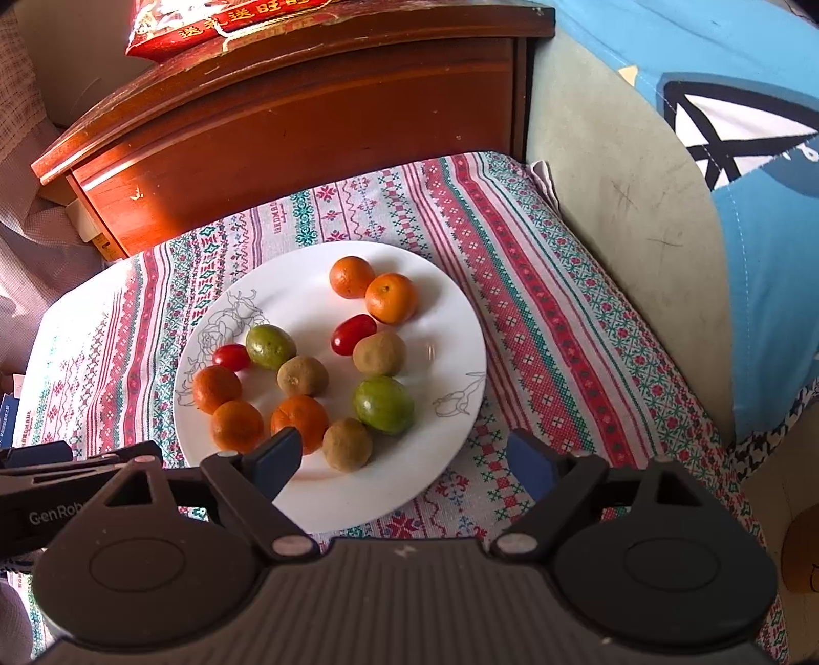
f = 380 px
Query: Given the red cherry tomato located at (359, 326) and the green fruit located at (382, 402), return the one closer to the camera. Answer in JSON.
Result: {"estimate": "green fruit"}
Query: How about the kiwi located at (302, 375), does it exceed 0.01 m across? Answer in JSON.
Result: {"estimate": true}
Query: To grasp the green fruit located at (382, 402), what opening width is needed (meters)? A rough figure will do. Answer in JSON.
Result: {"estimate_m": 0.03}
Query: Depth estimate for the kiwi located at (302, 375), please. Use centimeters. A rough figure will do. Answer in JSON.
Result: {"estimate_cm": 20}
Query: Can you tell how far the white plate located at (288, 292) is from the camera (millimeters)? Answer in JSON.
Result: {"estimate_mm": 269}
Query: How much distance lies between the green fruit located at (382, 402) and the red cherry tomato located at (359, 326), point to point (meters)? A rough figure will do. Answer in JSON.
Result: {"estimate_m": 0.06}
